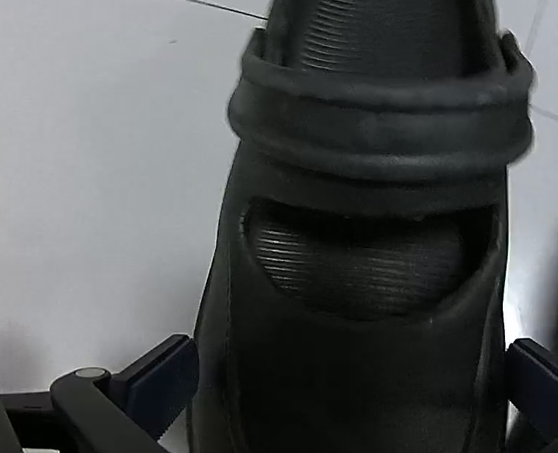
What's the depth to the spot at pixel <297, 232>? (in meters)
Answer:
I'd estimate 0.125 m.
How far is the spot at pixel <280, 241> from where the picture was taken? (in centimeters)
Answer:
It's roughly 12.6 cm from the lens.
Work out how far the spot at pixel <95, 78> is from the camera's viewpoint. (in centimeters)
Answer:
27.5 cm, roughly.
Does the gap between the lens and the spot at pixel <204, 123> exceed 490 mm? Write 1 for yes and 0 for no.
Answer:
0
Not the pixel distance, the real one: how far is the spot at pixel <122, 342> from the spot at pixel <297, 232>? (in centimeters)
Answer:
14.8 cm or so.
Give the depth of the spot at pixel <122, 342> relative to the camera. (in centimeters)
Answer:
The depth is 24.0 cm.
